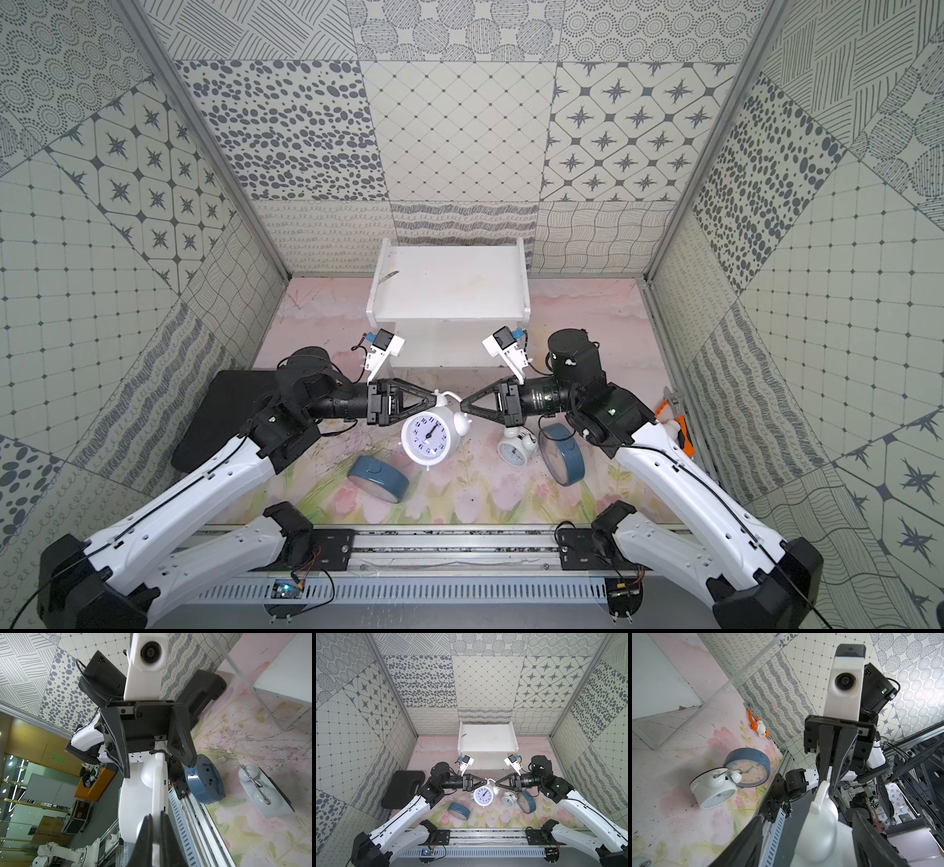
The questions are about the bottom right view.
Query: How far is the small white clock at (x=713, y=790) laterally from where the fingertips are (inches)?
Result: Best guess: 7.4 inches to the left.
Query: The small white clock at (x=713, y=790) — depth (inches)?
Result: Roughly 10.5 inches from the viewpoint.
